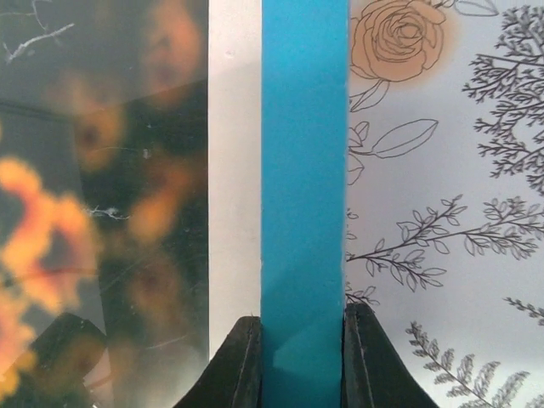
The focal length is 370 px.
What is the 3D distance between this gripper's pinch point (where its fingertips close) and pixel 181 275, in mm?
44

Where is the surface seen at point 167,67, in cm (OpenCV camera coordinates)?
(-3.4, -4.5, 12.1)

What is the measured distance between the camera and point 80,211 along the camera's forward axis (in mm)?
130

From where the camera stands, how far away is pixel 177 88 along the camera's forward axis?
0.120m

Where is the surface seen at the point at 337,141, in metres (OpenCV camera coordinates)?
(0.015, -0.014, 0.083)

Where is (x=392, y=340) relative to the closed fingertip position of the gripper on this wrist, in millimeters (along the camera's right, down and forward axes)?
(33, 7, 15)

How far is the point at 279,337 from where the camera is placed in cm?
8.6

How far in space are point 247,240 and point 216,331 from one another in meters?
0.032

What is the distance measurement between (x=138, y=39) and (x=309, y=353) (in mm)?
113

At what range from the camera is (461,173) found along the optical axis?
105 millimetres

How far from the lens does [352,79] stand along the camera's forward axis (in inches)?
4.40

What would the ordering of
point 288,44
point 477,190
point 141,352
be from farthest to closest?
point 141,352, point 477,190, point 288,44

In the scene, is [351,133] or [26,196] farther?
[26,196]

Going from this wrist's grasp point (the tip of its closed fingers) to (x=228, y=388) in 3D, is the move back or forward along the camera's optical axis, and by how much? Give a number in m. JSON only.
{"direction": "back", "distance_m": 0.037}

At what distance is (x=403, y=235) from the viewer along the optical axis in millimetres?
109

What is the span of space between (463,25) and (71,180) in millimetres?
136

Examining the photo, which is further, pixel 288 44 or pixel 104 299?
pixel 104 299

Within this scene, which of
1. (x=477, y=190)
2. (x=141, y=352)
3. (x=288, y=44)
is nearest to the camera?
(x=288, y=44)

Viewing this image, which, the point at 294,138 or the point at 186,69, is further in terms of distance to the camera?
the point at 186,69

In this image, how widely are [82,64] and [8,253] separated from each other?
0.076 m

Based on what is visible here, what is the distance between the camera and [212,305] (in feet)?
0.392

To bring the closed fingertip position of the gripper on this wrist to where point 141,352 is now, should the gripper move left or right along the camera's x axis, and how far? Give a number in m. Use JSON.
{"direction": "left", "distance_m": 0.048}

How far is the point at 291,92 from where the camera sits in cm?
8.4

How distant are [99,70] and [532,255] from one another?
149mm

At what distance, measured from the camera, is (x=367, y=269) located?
0.111m

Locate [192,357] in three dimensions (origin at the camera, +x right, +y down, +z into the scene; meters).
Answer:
(-0.026, 0.051, 0.121)

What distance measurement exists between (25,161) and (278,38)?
0.354ft
